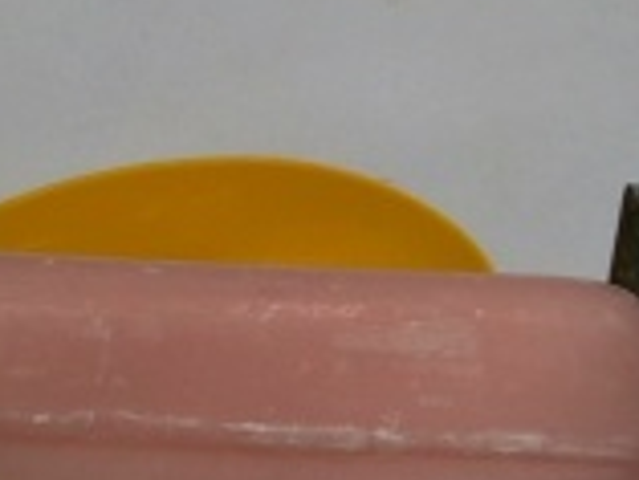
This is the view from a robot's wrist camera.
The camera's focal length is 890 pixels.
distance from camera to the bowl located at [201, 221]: 0.177 metres
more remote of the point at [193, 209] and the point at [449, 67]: The point at [449, 67]
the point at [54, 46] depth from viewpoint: 0.247 metres
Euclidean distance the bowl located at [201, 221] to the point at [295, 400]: 0.104 metres
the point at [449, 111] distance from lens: 0.261 metres
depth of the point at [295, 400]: 0.076 metres
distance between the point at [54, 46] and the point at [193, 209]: 0.102 metres
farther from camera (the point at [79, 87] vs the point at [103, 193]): The point at [79, 87]
